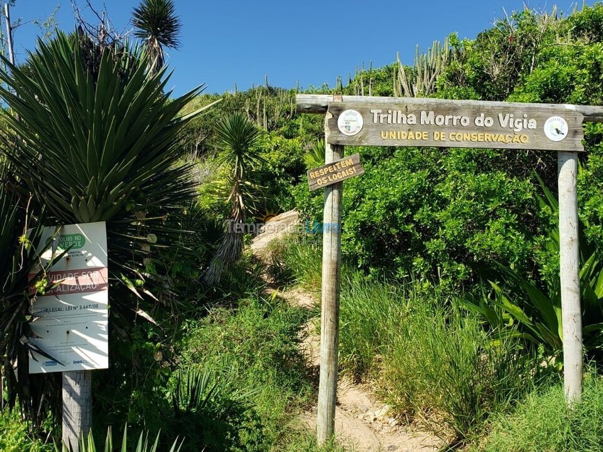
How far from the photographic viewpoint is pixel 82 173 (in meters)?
2.90

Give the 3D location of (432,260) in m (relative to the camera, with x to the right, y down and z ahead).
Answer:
(1.59, 0.42, 6.22)

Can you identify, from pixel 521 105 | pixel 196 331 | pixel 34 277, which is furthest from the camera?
pixel 196 331

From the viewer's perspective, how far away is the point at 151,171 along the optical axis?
3.10 metres

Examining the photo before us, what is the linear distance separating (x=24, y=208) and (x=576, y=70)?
19.0ft

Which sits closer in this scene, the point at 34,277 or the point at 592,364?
the point at 34,277

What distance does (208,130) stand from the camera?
989 inches

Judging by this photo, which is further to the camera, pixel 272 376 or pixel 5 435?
pixel 272 376

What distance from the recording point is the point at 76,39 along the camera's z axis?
2996 mm

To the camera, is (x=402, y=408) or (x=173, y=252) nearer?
(x=173, y=252)

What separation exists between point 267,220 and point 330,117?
8218 mm

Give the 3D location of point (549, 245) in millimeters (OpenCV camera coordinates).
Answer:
(2512, 194, 5222)

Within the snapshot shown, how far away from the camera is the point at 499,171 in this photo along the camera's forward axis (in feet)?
19.2

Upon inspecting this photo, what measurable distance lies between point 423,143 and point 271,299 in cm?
406

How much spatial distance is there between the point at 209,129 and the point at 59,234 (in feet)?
75.0

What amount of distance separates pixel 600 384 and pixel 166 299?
367 centimetres

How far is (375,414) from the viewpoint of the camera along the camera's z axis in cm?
519

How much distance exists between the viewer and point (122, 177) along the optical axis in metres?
3.01

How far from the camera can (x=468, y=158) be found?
20.0 feet

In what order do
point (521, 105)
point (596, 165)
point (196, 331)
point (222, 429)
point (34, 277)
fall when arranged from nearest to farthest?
point (34, 277)
point (222, 429)
point (521, 105)
point (596, 165)
point (196, 331)

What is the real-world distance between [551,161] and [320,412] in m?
4.25

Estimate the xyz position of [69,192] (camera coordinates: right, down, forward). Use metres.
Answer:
(-1.41, -0.20, 3.04)

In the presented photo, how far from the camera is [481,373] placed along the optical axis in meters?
4.39
